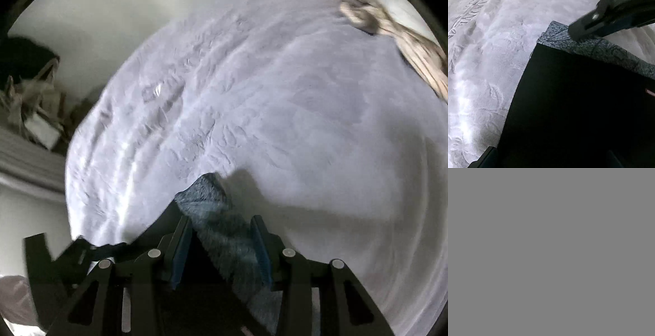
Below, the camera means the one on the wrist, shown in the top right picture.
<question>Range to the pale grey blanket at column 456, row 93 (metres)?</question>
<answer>0.128 m</answer>
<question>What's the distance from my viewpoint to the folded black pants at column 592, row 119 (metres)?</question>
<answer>0.111 m</answer>
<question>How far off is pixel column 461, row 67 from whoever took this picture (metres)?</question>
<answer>0.145 m</answer>
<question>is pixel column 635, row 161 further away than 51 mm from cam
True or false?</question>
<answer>true</answer>
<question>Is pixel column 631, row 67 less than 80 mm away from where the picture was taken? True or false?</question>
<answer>false</answer>
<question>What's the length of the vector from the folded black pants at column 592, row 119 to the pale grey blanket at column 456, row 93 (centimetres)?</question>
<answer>15.9 cm</answer>
